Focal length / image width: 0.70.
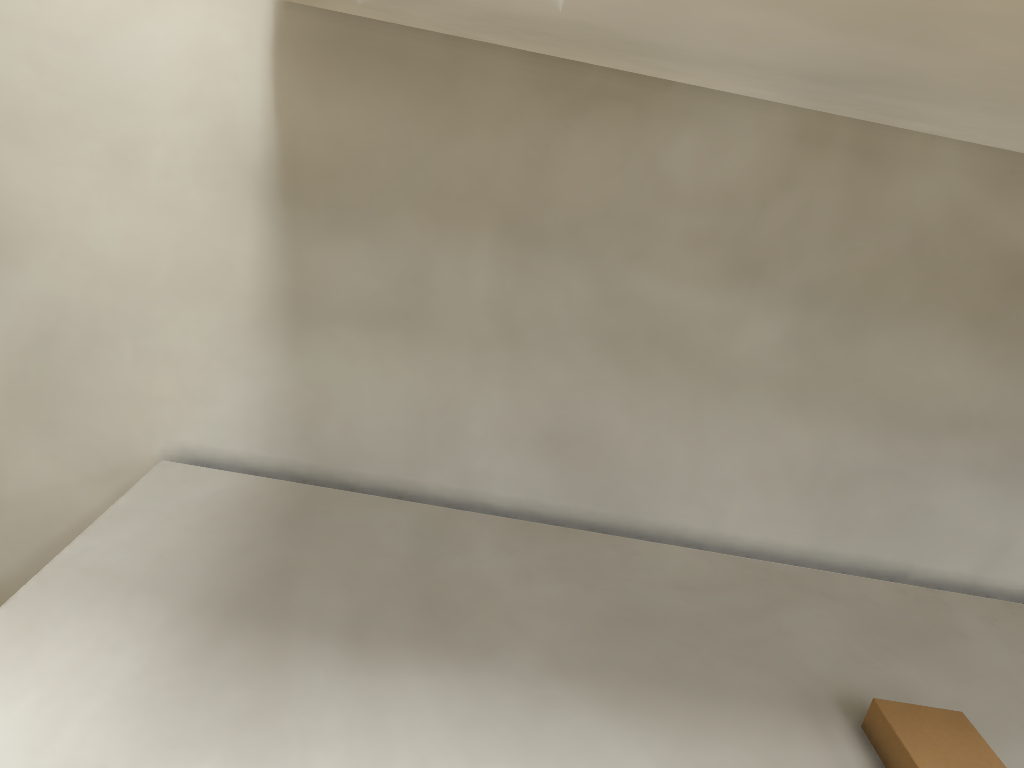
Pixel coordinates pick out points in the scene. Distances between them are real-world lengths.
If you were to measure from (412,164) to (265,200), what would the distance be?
10.17 inches

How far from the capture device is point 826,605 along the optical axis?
4.247 ft

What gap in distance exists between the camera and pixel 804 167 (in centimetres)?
121.5

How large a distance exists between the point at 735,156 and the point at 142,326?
3.523 feet

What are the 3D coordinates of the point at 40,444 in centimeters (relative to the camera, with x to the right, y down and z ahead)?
(-89.0, 11.4, 137.0)

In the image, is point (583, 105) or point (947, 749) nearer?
point (947, 749)

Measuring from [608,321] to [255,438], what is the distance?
694mm

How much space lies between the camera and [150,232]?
1.246 m

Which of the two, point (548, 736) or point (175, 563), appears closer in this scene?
point (548, 736)

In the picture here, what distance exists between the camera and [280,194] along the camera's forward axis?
48.30 inches

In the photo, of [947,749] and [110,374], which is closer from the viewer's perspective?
[947,749]

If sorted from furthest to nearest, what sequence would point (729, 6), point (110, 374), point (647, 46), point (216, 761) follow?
point (110, 374)
point (647, 46)
point (216, 761)
point (729, 6)

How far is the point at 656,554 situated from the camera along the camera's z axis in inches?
53.27

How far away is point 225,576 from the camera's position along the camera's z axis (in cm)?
105.6

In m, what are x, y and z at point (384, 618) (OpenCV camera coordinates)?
(-0.182, 0.334, 1.034)

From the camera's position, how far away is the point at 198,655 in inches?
35.46

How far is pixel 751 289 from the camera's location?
1.279m

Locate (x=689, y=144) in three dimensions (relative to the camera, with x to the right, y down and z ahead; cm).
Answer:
(29.4, -39.7, 120.3)

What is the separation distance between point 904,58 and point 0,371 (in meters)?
1.476

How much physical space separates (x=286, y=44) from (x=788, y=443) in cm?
111.9

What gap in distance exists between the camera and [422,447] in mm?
1373

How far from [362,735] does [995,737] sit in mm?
894

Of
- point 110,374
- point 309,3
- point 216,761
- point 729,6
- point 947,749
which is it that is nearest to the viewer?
point 729,6
